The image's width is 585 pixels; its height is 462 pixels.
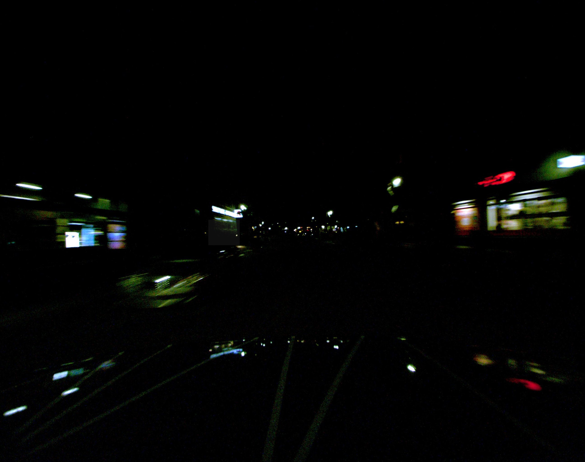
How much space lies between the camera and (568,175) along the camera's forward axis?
917 centimetres

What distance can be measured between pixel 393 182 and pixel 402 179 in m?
1.46

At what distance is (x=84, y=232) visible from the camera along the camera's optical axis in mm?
7254

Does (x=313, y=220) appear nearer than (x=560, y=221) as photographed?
No

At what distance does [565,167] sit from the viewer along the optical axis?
8736 millimetres

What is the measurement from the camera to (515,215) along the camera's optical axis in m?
12.0

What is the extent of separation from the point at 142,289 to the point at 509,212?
18.1 meters

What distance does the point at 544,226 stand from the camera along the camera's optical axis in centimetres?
1076

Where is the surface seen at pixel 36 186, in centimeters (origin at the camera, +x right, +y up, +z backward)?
(-715, 130, -572)

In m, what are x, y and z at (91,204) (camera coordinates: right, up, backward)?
(-8.77, 1.27, -8.94)

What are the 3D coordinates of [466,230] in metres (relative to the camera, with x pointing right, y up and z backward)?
(12.38, 0.22, -14.70)

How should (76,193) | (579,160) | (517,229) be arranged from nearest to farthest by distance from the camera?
(76,193) → (579,160) → (517,229)

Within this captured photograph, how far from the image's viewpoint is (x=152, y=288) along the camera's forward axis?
3.95 meters

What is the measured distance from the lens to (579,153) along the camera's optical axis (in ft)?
28.9

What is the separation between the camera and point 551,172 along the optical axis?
9.74 meters

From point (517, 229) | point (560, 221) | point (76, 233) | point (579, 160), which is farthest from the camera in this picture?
point (517, 229)

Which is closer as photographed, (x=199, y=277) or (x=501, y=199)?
(x=199, y=277)

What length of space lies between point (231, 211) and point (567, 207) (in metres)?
24.7

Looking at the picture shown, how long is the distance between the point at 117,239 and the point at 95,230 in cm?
117

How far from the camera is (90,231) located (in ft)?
24.5

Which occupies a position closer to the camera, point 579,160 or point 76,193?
point 76,193

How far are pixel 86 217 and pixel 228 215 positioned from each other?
15509mm

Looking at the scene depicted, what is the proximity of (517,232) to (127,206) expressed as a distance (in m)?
20.0
